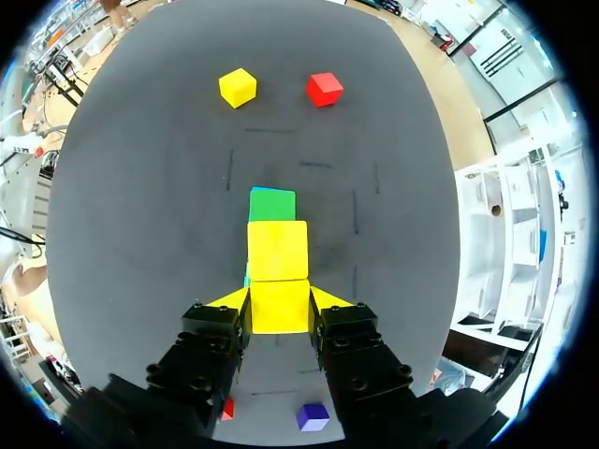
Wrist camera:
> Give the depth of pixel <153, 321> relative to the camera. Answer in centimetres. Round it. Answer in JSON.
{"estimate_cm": 15}
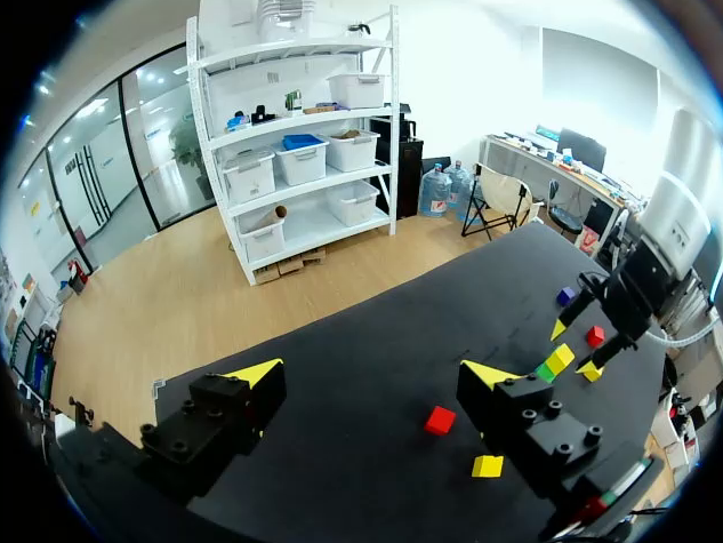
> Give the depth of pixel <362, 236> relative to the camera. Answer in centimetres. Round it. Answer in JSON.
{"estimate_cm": 186}
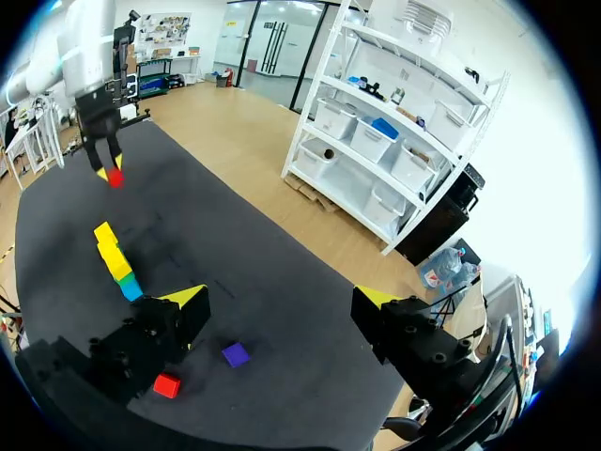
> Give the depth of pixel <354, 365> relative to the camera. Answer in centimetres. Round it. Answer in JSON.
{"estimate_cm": 27}
